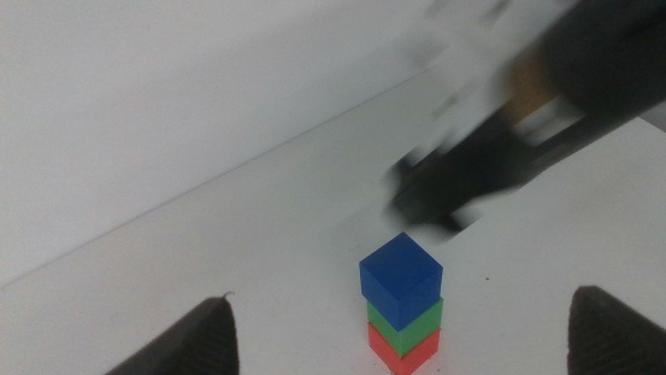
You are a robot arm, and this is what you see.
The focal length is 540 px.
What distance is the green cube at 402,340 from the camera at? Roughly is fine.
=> about 0.48 meters
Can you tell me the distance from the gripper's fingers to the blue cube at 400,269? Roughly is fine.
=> about 0.33 meters
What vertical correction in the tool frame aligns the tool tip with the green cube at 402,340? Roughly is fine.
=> down 0.22 meters
